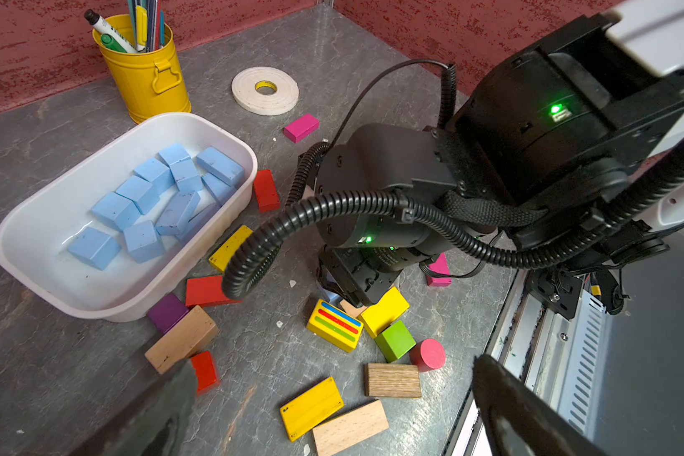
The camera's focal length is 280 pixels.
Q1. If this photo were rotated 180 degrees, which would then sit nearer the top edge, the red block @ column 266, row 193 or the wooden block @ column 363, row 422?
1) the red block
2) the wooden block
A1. 2) the wooden block

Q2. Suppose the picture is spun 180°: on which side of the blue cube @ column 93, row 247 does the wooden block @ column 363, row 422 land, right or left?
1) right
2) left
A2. 2) left

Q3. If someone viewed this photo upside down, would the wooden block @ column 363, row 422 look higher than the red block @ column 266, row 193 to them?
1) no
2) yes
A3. 2) yes

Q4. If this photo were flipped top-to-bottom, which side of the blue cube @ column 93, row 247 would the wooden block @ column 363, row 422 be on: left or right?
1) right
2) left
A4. 1) right

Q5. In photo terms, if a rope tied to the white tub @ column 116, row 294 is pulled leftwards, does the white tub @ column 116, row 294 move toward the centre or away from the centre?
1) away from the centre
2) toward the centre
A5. 1) away from the centre

